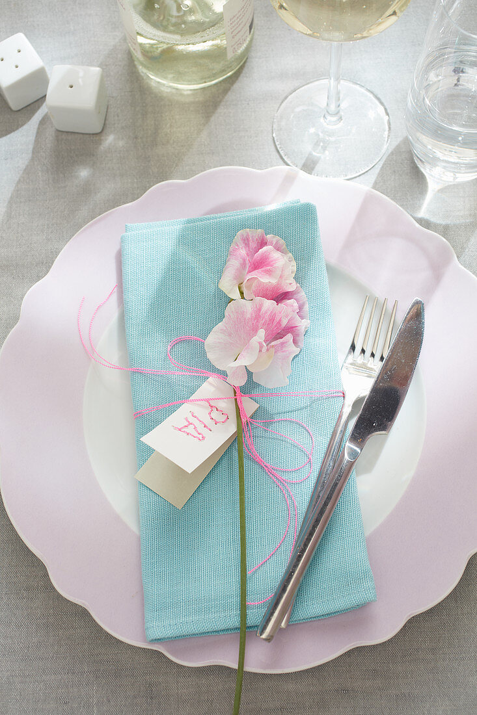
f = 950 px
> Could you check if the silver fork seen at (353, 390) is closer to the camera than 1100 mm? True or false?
True.
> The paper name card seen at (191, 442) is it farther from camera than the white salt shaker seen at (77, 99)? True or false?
False.
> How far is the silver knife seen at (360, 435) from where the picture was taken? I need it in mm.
Approximately 548 mm.
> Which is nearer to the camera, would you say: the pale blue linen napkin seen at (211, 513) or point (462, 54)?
The pale blue linen napkin seen at (211, 513).
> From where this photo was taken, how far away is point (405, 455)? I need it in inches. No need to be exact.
Approximately 22 in.
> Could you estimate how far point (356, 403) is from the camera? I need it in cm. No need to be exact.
Approximately 56 cm.
